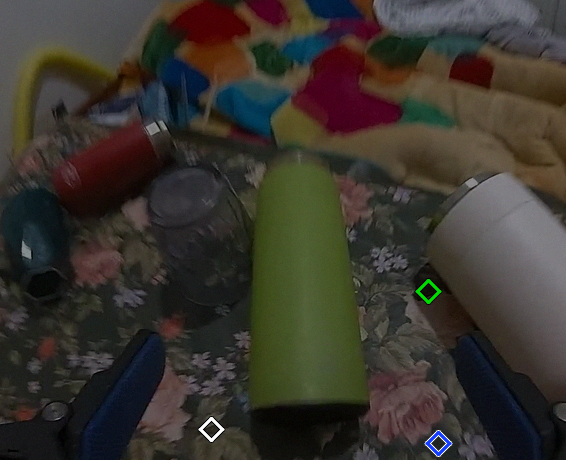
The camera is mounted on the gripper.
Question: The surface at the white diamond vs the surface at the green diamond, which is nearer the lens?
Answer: the surface at the white diamond

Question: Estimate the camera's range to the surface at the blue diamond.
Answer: roughly 17.9 cm

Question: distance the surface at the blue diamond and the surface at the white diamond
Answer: roughly 14.3 cm

